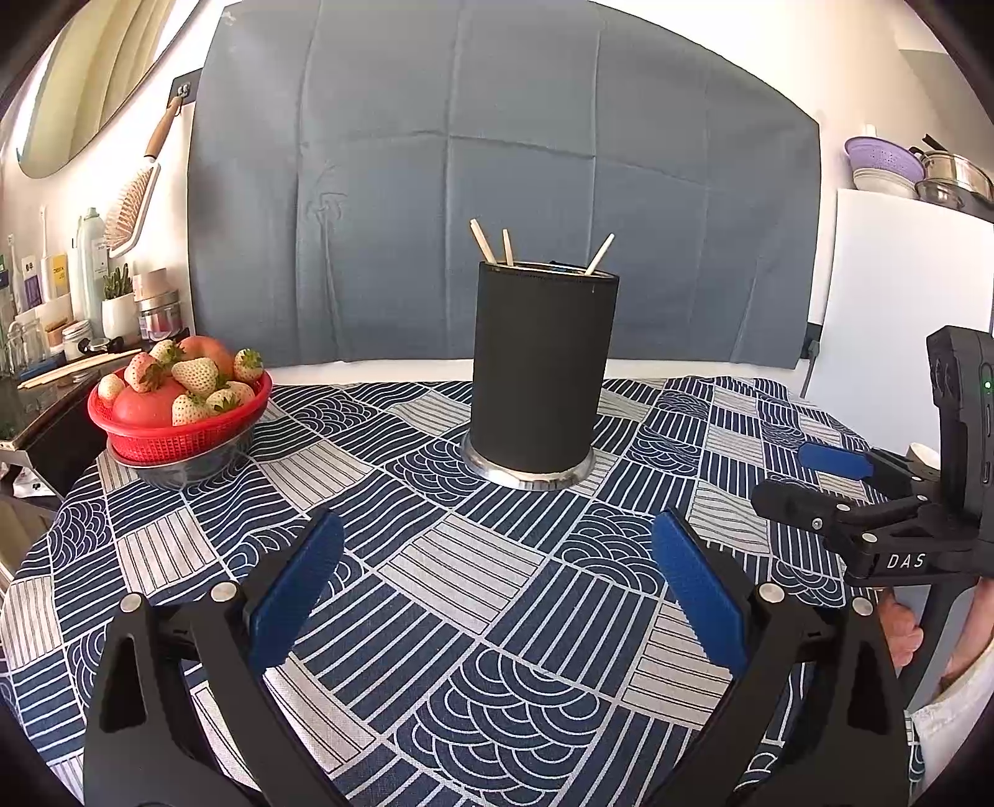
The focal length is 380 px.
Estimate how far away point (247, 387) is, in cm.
27.1
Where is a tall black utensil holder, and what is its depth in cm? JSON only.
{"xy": [538, 369], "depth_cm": 25.7}
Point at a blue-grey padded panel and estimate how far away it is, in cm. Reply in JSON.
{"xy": [497, 155], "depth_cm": 42.1}
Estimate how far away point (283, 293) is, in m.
0.443
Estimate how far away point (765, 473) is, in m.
0.316
